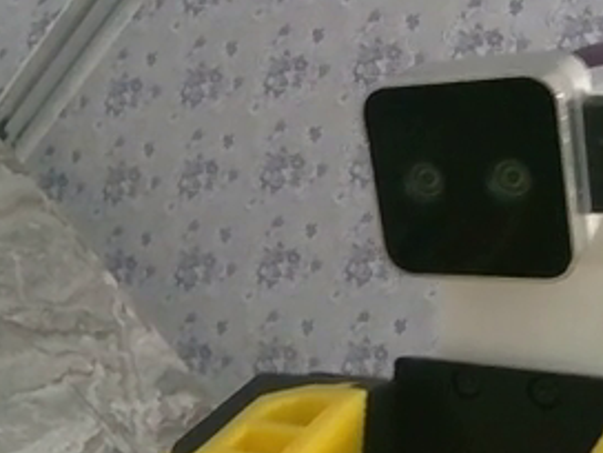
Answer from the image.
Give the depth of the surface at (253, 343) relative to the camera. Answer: 81.2 centimeters
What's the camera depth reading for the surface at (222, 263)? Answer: 82.2 centimeters
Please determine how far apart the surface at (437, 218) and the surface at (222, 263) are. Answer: 65.4 centimeters
